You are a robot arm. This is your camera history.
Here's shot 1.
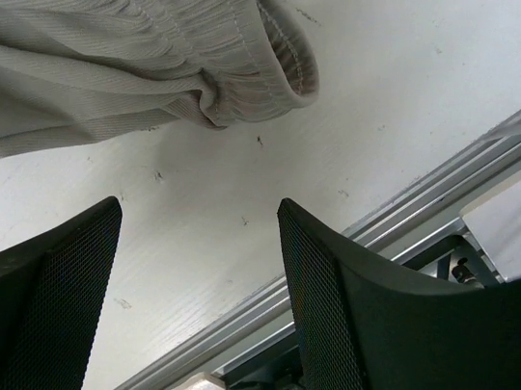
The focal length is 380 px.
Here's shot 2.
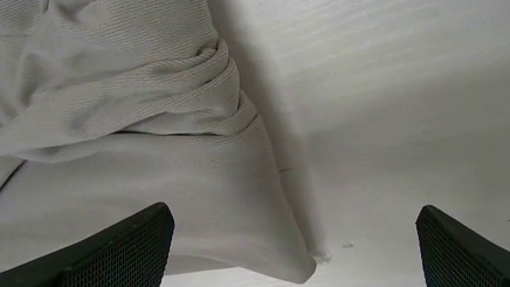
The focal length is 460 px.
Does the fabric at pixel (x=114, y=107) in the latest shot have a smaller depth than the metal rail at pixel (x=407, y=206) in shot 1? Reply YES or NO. YES.
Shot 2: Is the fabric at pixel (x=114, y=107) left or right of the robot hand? Left.
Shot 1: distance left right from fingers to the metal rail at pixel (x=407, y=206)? 12.4 centimetres right.
